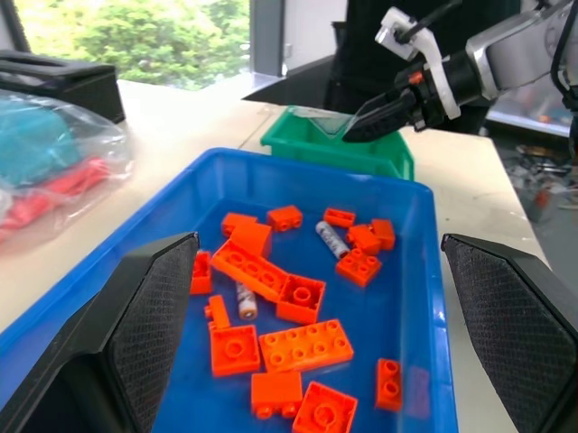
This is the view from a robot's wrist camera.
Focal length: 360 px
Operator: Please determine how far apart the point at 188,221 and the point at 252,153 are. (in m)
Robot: 0.094m
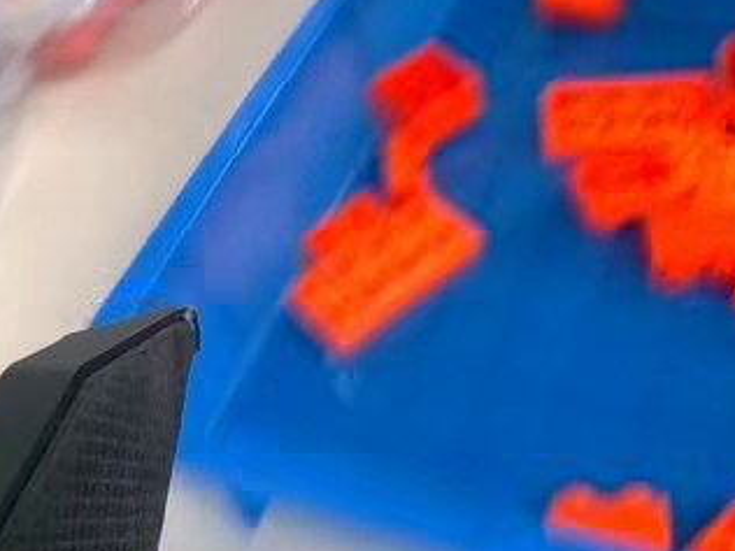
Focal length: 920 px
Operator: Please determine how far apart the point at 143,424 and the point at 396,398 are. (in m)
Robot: 0.189m
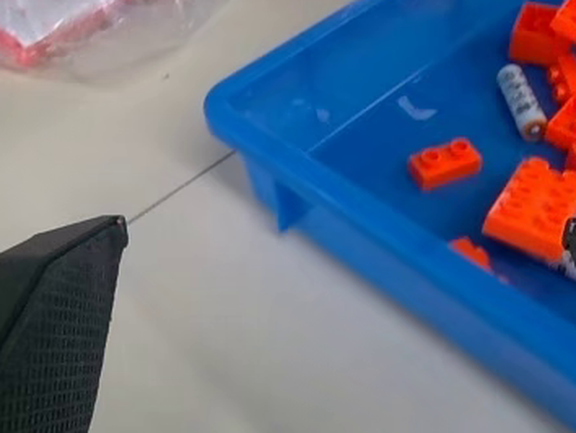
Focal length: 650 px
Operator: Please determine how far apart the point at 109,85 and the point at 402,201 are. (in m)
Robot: 0.188m
